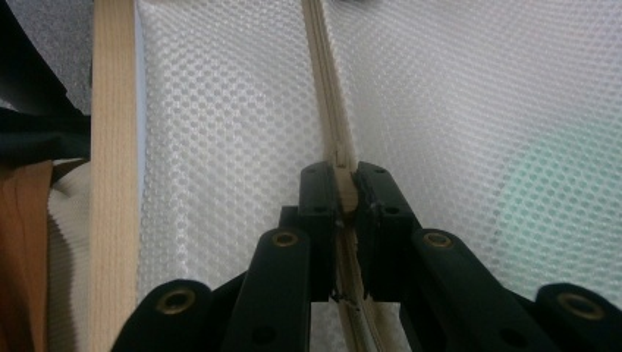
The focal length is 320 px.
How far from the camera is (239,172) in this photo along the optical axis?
4.92 inches

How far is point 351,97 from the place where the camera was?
138 mm

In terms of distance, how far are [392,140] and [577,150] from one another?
82 millimetres

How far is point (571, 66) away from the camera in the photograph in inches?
6.07

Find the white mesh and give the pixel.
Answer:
(220,132)

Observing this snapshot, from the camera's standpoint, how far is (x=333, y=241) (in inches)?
2.99

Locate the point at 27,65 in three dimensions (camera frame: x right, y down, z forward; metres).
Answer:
(-0.250, -0.098, 0.280)

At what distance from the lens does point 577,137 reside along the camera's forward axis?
5.56 inches

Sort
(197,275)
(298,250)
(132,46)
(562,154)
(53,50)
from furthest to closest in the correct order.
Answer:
(53,50) > (132,46) > (562,154) > (197,275) > (298,250)

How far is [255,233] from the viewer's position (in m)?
0.11

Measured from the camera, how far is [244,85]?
13.2cm

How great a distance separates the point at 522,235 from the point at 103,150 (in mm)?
184

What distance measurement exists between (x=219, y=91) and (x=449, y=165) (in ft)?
0.33

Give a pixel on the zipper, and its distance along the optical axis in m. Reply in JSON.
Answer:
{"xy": [323, 81], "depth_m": 0.134}

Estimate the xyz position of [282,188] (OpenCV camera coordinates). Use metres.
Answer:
(-0.010, 0.005, 0.117)

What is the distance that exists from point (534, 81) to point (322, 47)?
104mm

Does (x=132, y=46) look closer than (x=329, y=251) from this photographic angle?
No

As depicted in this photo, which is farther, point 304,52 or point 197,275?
point 304,52

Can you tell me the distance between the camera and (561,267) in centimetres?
12.3
